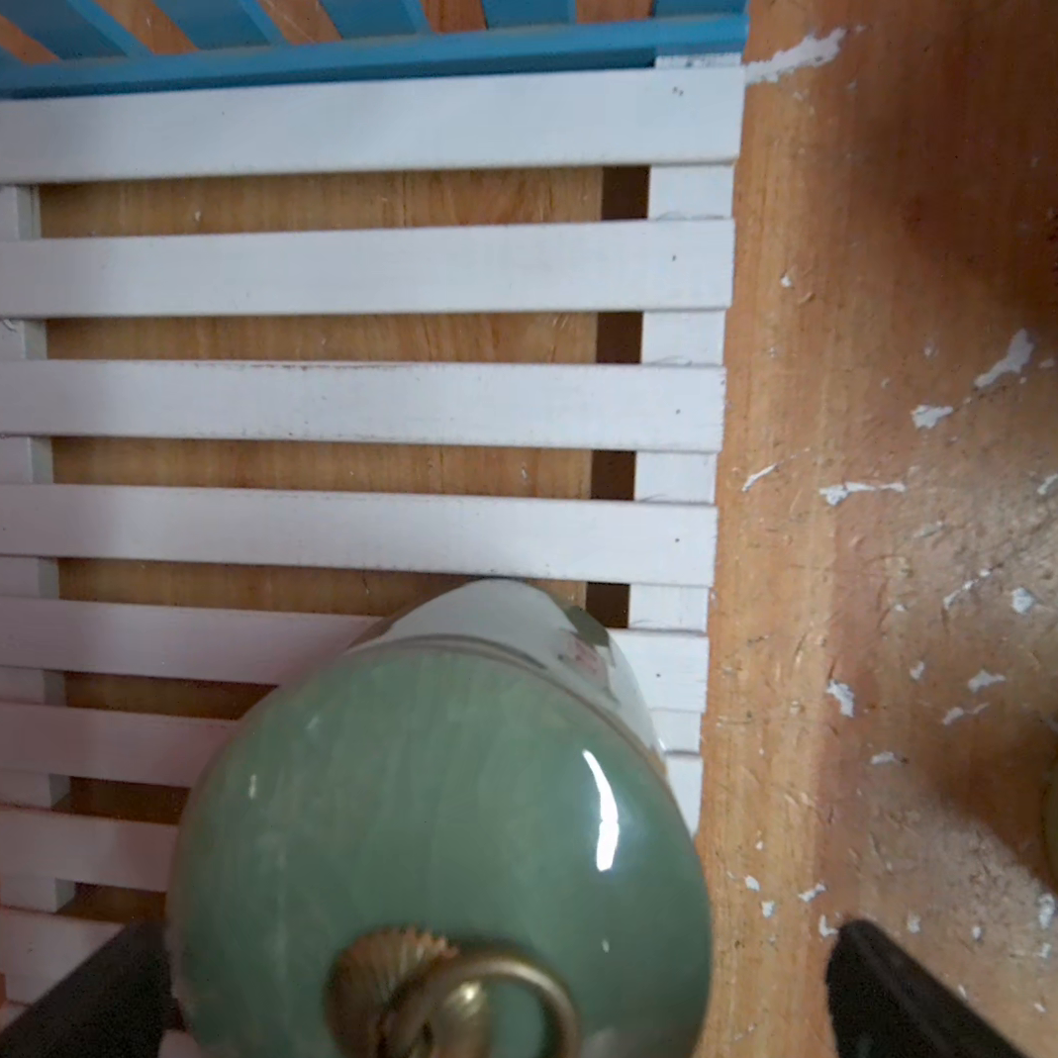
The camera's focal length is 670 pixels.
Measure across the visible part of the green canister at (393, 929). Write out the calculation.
Real span ≈ 7.4 cm
Opposite edges: (182, 1003), (687, 828)
Apparent span = √((687 − 182)² + (1003 − 828)²) = 534 px
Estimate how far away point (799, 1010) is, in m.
0.192
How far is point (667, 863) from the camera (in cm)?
8.6
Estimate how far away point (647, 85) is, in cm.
15.7
